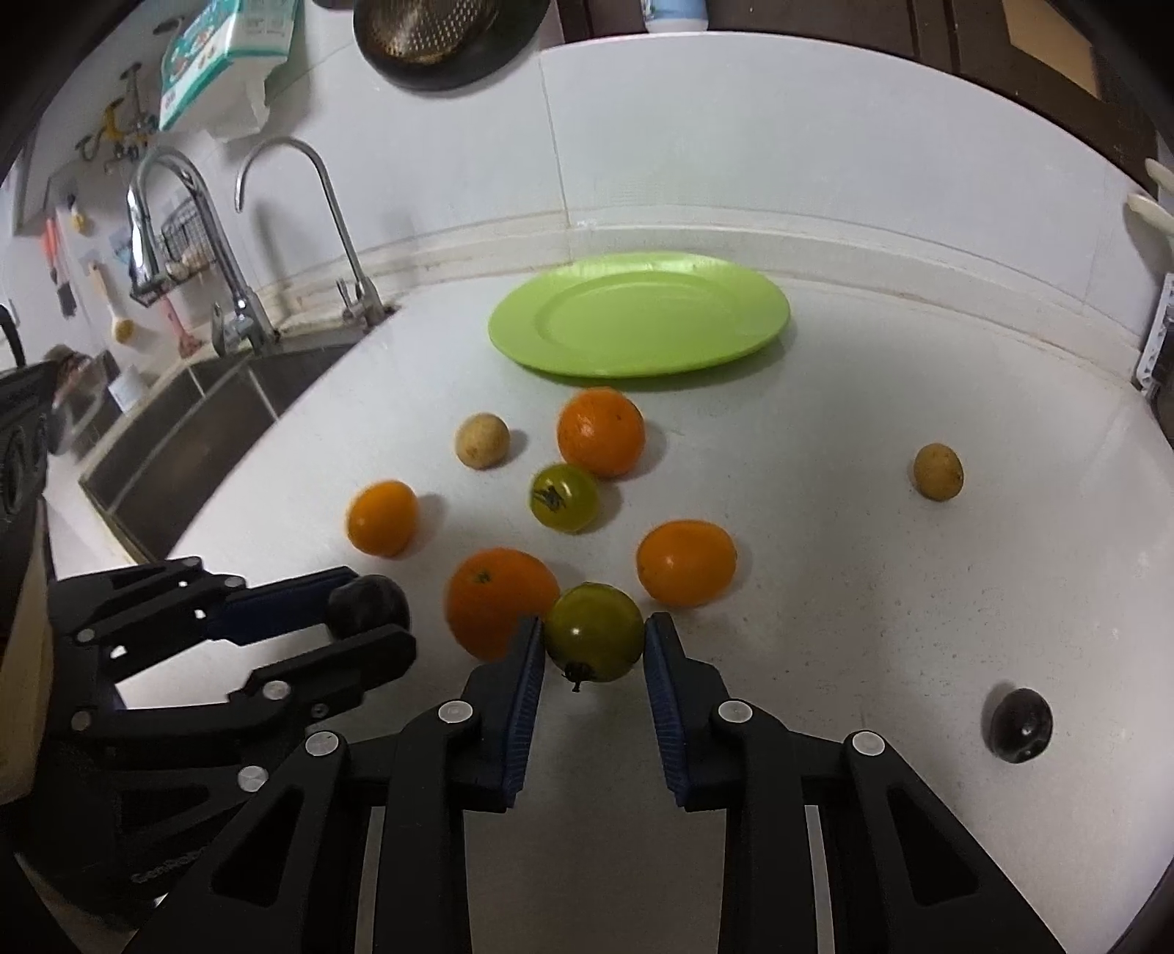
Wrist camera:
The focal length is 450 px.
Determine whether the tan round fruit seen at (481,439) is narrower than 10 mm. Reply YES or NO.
NO
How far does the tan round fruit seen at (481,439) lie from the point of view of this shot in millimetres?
Approximately 213 mm.
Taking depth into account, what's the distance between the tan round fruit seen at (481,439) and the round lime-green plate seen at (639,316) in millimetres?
170 mm
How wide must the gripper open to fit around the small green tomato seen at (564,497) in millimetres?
Around 30 mm, I'd say.
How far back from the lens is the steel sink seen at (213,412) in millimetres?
Approximately 419 mm.
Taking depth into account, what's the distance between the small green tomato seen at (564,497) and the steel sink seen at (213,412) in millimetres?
Just about 547 mm.
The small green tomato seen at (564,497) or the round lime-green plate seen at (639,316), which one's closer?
That would be the small green tomato.
